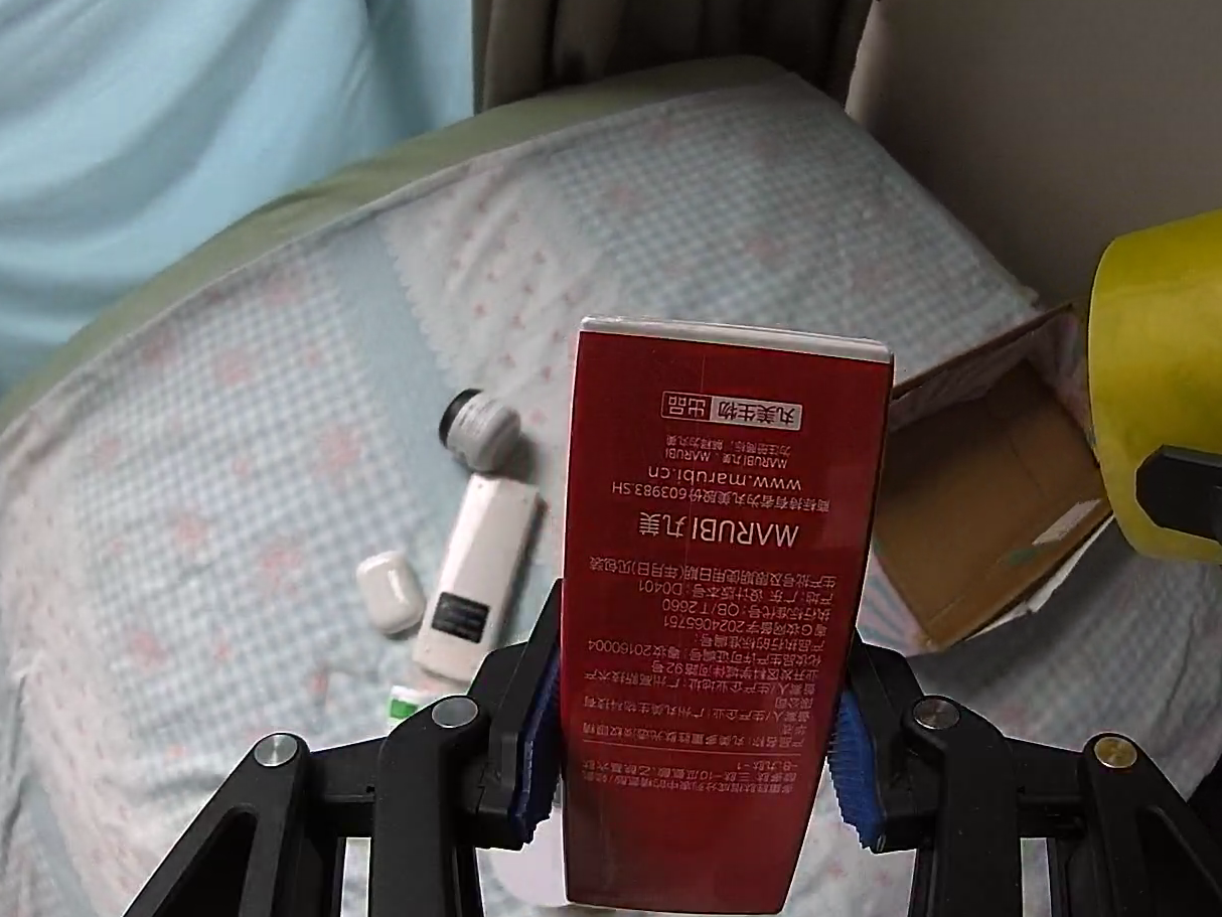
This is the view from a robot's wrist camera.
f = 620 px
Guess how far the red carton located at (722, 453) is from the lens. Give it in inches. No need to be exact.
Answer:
3 inches
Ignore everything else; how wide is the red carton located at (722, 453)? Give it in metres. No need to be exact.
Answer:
0.04 metres
